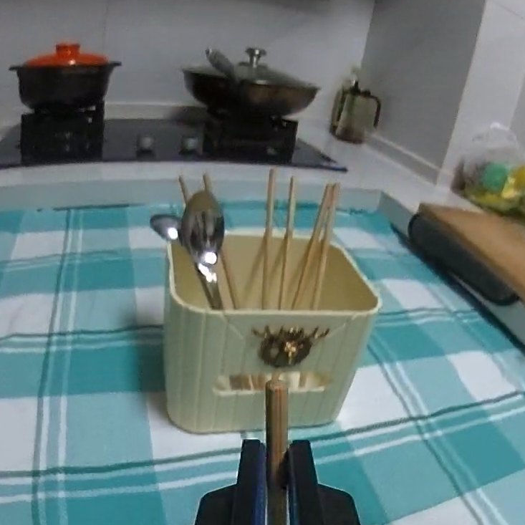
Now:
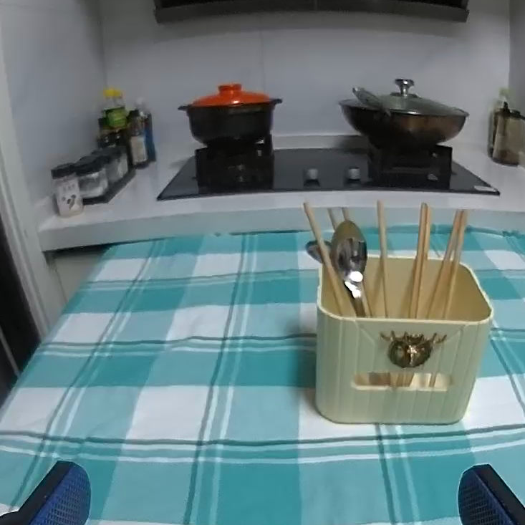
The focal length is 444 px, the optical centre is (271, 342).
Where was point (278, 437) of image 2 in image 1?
[129, 458]
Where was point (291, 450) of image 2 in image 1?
[146, 473]
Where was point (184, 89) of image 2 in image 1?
[19, 48]
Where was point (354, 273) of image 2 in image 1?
[209, 254]
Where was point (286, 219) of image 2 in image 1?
[116, 192]
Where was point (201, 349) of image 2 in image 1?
[24, 350]
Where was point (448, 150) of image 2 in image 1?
[293, 124]
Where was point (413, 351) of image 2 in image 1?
[291, 348]
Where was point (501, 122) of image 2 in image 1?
[349, 100]
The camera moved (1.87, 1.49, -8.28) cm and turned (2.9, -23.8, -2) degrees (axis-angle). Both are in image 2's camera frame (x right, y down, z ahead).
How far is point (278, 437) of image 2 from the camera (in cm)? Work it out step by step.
In image 1: (129, 458)
Lens distortion: too large to triangulate
Estimated depth ~ 42.5 cm
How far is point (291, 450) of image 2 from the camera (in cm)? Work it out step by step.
In image 1: (146, 473)
Lens distortion: too large to triangulate
Estimated depth ~ 41.1 cm
